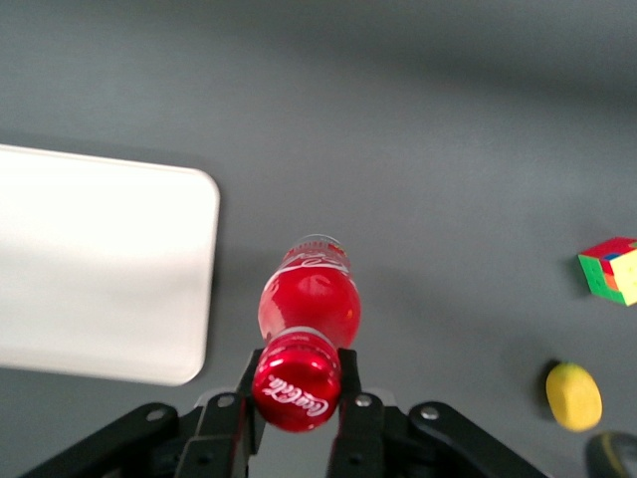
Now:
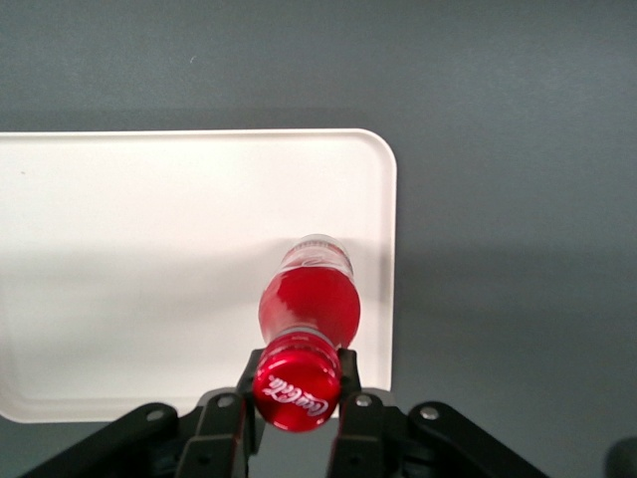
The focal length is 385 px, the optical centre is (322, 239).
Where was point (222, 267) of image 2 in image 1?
[70, 263]
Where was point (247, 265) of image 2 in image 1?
[89, 264]
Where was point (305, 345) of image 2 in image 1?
moved
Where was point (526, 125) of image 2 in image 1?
[309, 188]
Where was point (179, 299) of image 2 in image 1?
[33, 283]
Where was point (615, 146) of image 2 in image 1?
[377, 212]
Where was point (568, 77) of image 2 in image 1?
[343, 157]
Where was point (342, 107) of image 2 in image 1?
[174, 157]
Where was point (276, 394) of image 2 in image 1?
moved
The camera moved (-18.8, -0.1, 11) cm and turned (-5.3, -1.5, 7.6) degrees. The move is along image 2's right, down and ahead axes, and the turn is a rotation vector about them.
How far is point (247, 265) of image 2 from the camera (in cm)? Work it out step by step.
Match in image 1: (89, 264)
Lens distortion: small
Without the rotation = (89, 264) rotated by (5.3, 1.5, -7.6) degrees = (107, 258)
Shift in x = 107 - 247 = -140 px
Pixels from centre = 107 - 322 = -215 px
Depth = (focal length · move right - pixels from centre · move ahead) / shift = (385 · (-18.8) - (-215) · 11) / (-140) = (-7238 - (-2365)) / (-140) = -4873 / (-140) = 34.8 cm
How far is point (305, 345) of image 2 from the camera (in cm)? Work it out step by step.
Match in image 1: it moved, so can't triangulate
Estimated depth ≈ 12.9 cm
